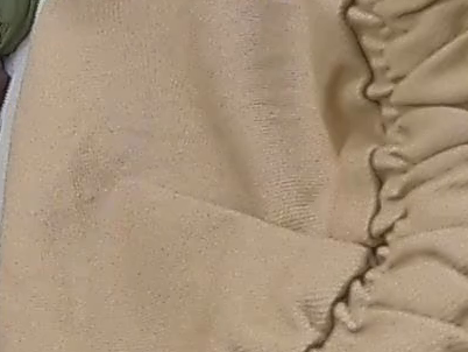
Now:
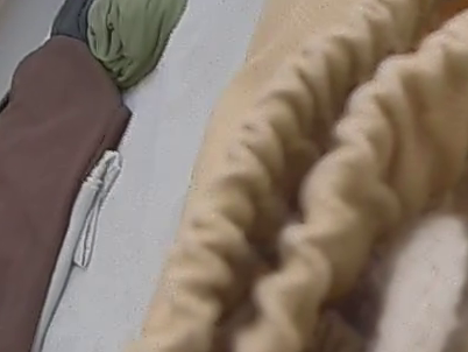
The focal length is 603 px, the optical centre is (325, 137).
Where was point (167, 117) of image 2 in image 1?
[30, 71]
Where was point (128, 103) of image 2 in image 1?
[8, 68]
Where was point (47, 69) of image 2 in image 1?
out of view
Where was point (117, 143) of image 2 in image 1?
out of view
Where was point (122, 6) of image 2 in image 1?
out of view
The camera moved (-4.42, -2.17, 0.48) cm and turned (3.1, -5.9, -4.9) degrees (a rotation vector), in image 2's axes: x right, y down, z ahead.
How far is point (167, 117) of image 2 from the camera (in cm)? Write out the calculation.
In image 1: (30, 71)
Lens distortion: too large to triangulate
Depth by eye: about 38.8 cm
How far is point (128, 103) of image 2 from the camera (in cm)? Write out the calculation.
In image 1: (8, 68)
Lens distortion: too large to triangulate
Depth by eye: about 47.7 cm
